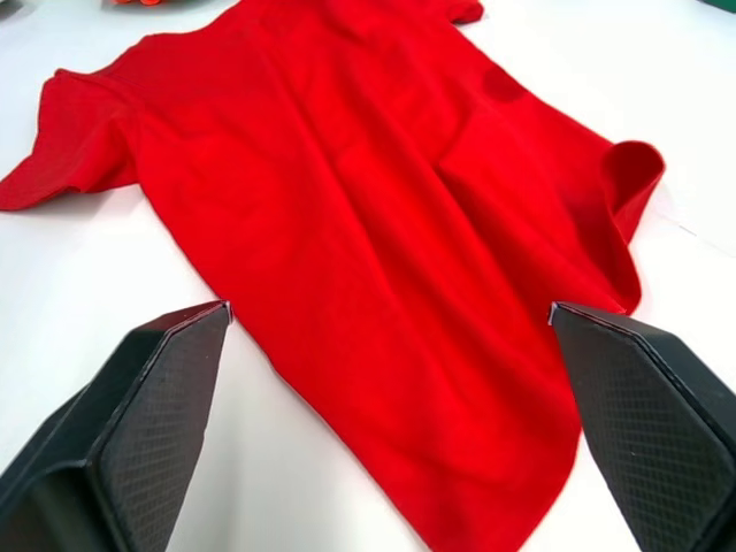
I need to know which of the spot at pixel (254, 155) and the spot at pixel (683, 315) is farther from the camera.
That's the spot at pixel (254, 155).
I need to know which of the spot at pixel (7, 228) and the spot at pixel (184, 472) is farther from the camera.
That's the spot at pixel (7, 228).
Give the depth of the spot at pixel (390, 194) relative to the camera. Report lengths in centimetres.
I'd estimate 26.7 centimetres.
Please report the distance between the lens and the spot at pixel (290, 214). Report lengths in centimetres.
Roughly 25.8 centimetres from the viewpoint.
